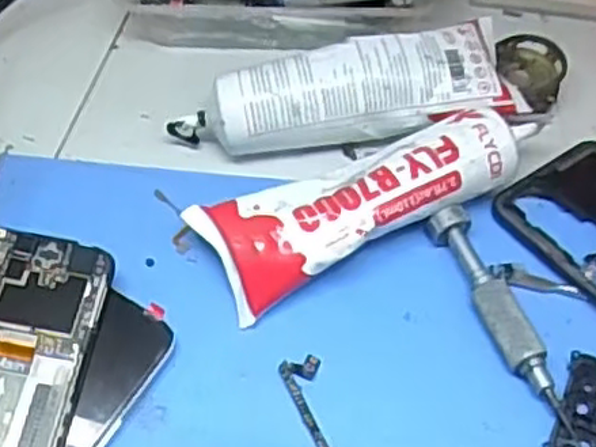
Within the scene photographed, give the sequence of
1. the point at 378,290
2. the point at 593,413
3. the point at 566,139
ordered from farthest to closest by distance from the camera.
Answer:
the point at 566,139, the point at 378,290, the point at 593,413

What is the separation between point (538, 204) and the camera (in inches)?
14.97

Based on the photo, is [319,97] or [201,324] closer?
[201,324]

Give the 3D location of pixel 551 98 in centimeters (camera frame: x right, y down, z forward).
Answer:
(12.3, -6.1, 41.4)

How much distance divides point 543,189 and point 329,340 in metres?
0.12

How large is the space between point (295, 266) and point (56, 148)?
0.15 meters

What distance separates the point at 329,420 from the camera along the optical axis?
32.6 cm

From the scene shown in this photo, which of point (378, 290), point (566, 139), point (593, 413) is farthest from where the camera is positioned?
point (566, 139)

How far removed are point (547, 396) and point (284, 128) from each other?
0.16 m

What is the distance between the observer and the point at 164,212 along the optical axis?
1.249ft

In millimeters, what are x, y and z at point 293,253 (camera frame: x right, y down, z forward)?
(-2, 12, 341)

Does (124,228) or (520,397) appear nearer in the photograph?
(520,397)

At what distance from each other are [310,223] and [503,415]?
105 millimetres

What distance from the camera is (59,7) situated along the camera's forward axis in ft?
1.53

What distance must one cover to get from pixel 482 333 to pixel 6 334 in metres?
0.19

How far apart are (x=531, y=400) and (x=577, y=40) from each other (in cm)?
21.5

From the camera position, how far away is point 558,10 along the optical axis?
1.526 ft

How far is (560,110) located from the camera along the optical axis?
42.4cm

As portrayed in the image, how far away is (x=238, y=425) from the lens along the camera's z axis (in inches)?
12.75

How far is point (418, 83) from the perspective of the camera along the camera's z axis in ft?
1.27

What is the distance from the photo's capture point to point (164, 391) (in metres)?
0.33

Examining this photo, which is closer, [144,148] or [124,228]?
[124,228]

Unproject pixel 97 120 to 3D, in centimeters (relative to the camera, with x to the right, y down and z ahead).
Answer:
(-10.2, -5.2, 42.6)
